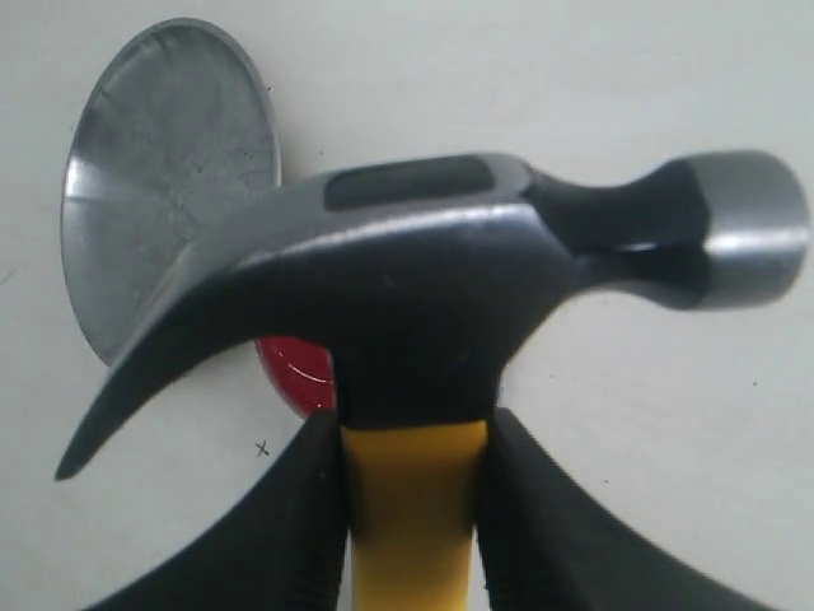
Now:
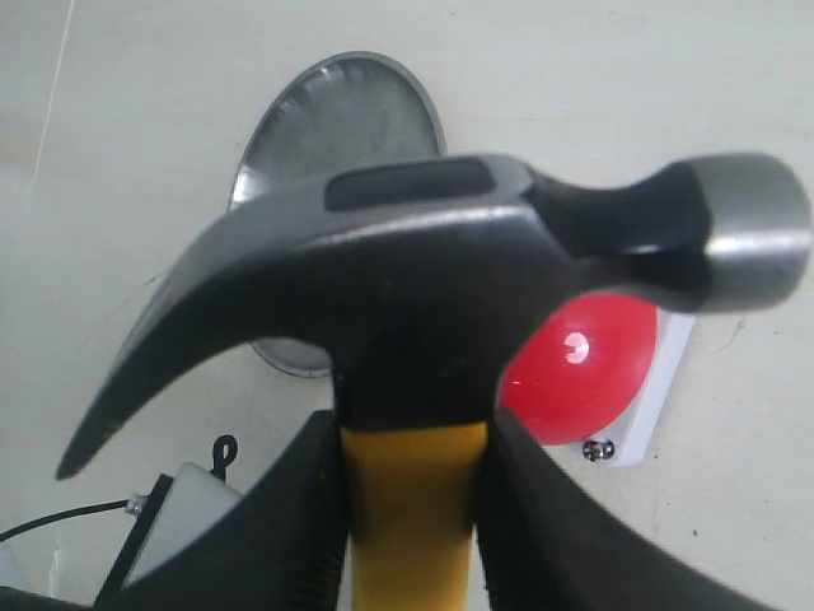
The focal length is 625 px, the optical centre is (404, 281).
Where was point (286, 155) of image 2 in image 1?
[120, 139]
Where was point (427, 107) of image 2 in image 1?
[253, 77]
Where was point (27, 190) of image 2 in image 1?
out of view
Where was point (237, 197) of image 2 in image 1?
[71, 187]
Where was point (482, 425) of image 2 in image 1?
on the gripper
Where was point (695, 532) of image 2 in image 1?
hidden
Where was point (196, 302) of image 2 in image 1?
on the gripper
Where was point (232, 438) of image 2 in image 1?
hidden
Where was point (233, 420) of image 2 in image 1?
hidden
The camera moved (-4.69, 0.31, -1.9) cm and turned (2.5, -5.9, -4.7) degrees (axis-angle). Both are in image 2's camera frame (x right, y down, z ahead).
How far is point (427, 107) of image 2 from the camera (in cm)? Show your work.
In image 1: (253, 77)
Lens distortion: small
Without the rotation = (253, 77) rotated by (-2.5, 5.9, 4.7) degrees = (337, 101)
Shift in x = 337 - 427 = -90 px
Pixels from centre = 337 - 404 = -67 px
Depth = (focal length × move right - pixels from centre × move ahead) / shift = (625 × (-4.69) - (-67) × (-1.9)) / (-90) = (-2931.25 - 127.3) / (-90) = -3058.55 / (-90) = 34.0 cm
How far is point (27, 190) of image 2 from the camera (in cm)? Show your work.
In image 1: out of view, so can't triangulate
Depth ≈ 81.2 cm
